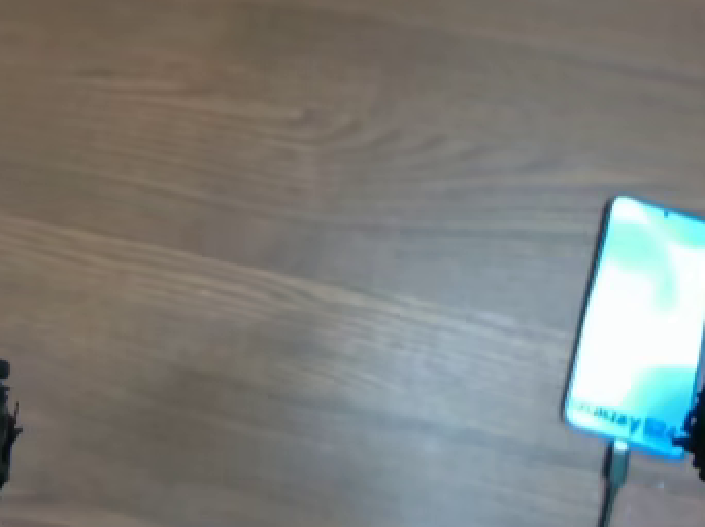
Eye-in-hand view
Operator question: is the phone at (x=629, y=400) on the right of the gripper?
Yep
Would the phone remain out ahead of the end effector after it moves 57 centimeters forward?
Nope
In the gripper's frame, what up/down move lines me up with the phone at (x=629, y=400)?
Down 24.0 centimeters
